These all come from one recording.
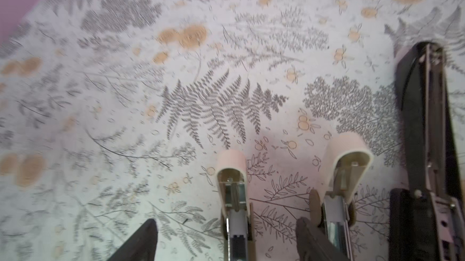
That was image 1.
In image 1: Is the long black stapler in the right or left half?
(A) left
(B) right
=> (B) right
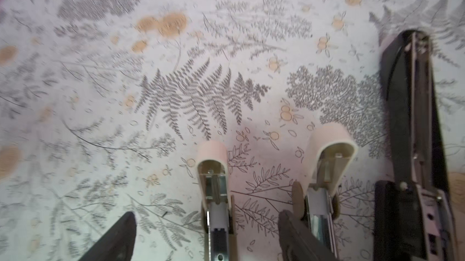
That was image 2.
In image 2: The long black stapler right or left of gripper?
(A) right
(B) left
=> (A) right
